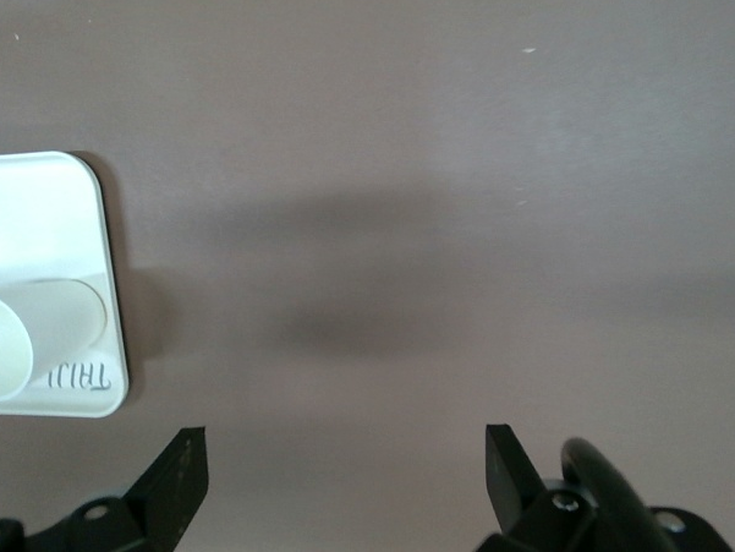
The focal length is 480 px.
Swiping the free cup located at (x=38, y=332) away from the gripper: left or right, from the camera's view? left
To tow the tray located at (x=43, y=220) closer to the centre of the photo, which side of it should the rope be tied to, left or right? right
